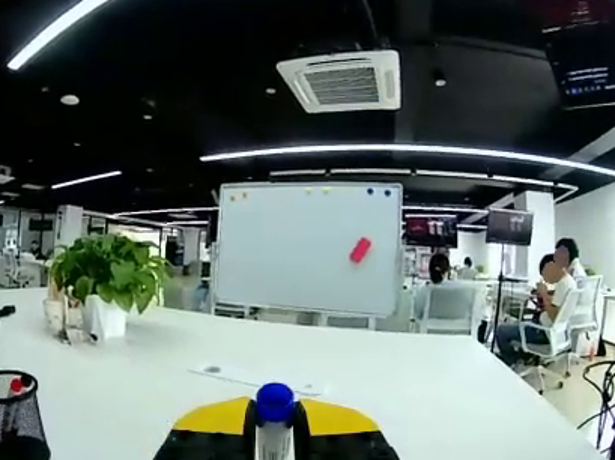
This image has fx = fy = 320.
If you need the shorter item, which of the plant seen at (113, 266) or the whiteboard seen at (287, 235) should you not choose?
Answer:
The whiteboard.
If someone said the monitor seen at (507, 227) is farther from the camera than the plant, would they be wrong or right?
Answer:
Right.
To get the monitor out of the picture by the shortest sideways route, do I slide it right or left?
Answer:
Right.
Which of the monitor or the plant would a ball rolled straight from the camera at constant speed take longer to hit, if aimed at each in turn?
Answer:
The monitor.
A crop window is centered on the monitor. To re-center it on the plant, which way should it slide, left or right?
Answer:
Left.
